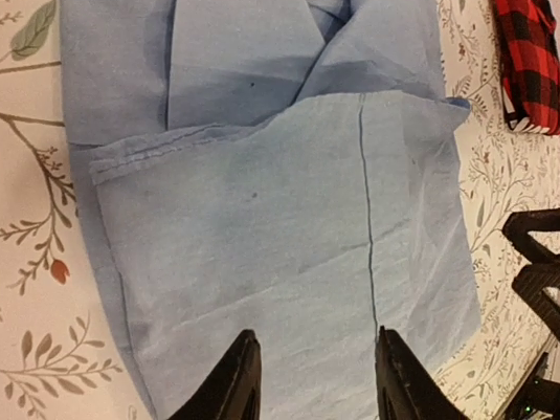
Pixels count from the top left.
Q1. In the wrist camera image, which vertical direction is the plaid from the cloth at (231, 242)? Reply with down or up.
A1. up

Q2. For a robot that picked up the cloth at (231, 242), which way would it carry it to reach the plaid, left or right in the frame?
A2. right

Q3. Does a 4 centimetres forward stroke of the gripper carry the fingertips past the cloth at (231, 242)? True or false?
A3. false

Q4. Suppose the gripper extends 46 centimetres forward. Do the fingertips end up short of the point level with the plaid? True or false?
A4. false

